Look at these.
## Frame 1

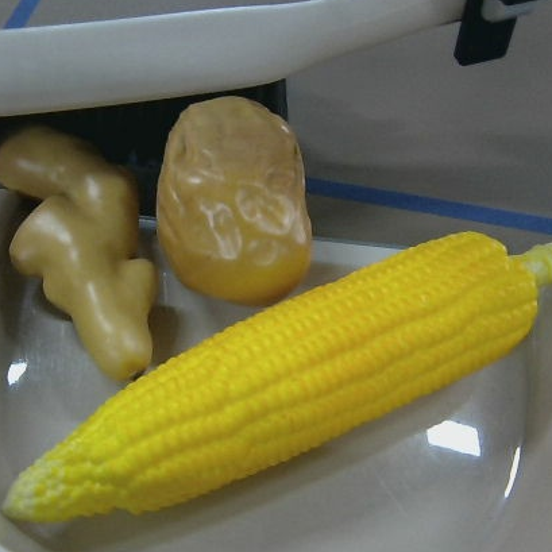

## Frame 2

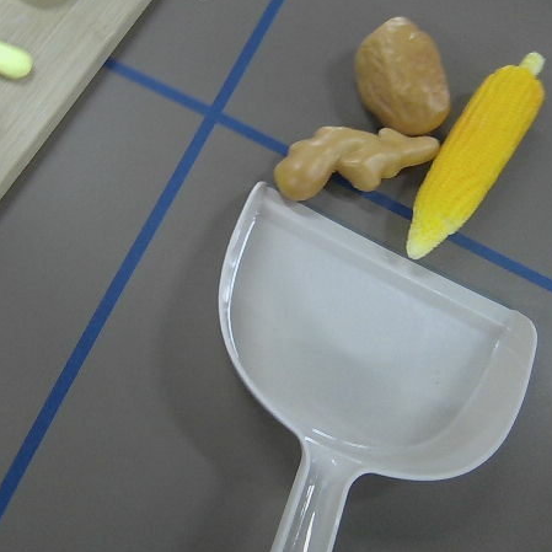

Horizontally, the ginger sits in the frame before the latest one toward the left.
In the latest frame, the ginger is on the right.
